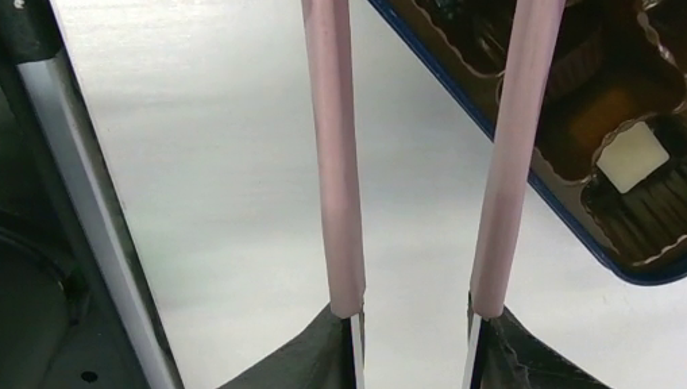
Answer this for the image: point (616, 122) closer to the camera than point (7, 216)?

yep

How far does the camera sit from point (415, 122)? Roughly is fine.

8 inches

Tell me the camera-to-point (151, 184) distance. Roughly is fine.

8 inches

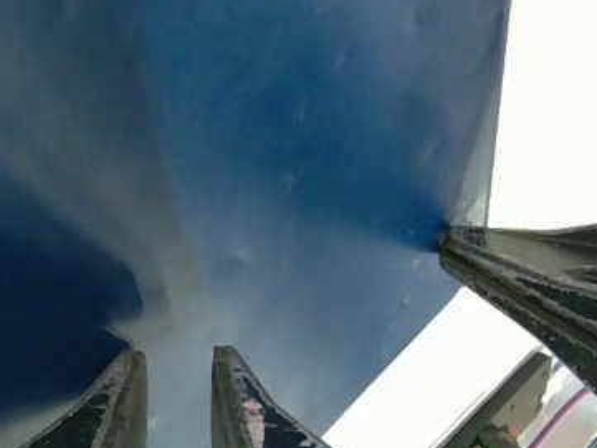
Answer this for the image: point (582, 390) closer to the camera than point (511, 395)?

nope

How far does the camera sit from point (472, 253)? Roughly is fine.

9 inches

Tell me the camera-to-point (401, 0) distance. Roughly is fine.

6 inches

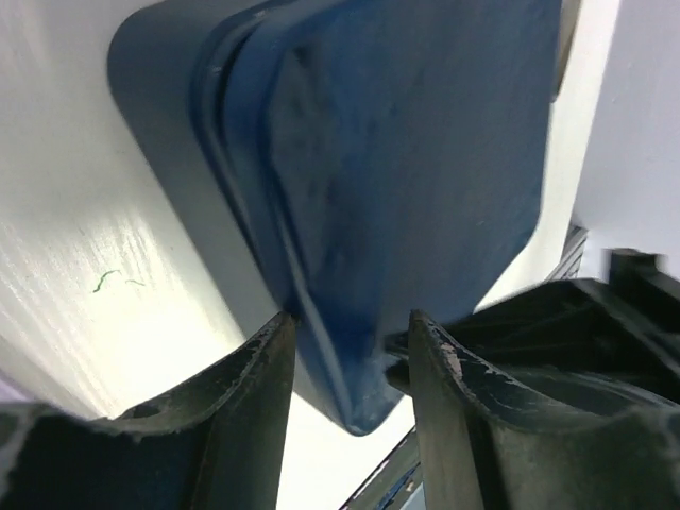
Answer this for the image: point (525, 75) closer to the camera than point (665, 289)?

nope

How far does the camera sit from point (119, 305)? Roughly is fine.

7 inches

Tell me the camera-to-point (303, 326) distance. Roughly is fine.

6 inches

